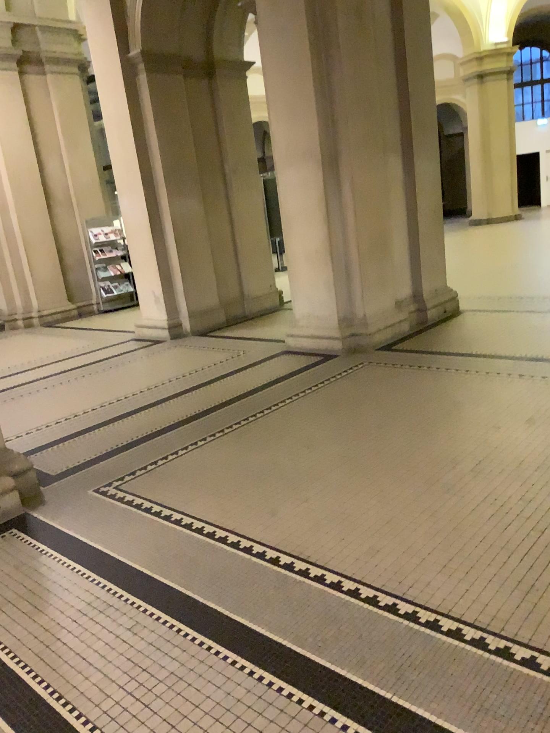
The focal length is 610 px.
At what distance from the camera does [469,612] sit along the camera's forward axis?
203 centimetres

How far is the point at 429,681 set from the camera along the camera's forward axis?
1.77 m

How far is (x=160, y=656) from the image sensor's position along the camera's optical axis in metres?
2.03

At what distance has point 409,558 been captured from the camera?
7.75ft

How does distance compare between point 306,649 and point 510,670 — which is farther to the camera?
point 306,649

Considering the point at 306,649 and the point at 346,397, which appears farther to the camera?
the point at 346,397

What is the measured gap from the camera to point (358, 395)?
435 centimetres

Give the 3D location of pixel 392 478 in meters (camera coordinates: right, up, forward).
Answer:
(0.60, -0.60, 3.05)

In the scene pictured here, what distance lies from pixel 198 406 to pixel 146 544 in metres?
1.89

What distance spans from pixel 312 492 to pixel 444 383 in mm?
1761

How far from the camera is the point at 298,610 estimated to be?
85.4 inches

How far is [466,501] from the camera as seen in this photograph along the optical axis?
2.73 m

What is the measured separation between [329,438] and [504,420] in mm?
1028

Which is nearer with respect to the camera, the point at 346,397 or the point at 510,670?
the point at 510,670

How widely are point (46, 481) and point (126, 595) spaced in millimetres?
1445

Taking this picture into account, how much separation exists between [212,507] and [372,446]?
1001 millimetres

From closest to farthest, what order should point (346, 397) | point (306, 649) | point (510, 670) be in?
point (510, 670) < point (306, 649) < point (346, 397)

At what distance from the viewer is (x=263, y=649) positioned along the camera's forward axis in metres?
1.99

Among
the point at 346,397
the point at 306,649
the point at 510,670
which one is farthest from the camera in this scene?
the point at 346,397

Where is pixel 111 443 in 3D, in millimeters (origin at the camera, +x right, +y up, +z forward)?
(-1079, -569, 4051)

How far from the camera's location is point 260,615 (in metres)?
2.16

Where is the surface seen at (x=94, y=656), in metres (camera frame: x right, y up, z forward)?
(-0.61, -1.01, 2.07)

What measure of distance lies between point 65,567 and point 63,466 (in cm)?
122
